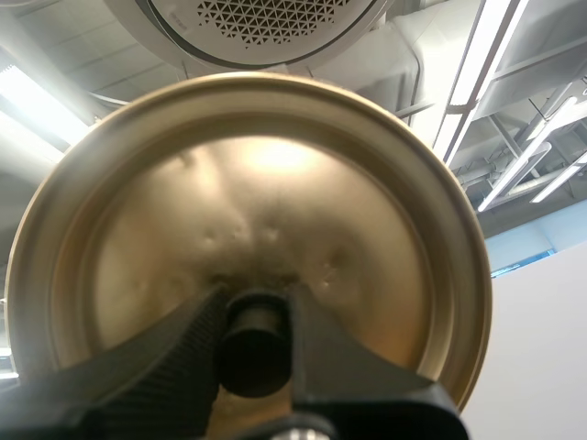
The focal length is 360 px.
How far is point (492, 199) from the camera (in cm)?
398.8
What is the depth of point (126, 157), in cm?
12.4
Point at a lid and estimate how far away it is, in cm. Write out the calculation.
Pixel: (243, 179)
Edge pixels: (24, 219), (483, 248)
Size in pixels = sqrt((483 - 24)^2 + (248 - 219)^2) = 460 px
Actual size: about 16.1 cm
Distance from the camera = focal length * actual size / size in pixels = 360 * 16.1 / 460 = 12.6 cm
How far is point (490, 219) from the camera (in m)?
4.650
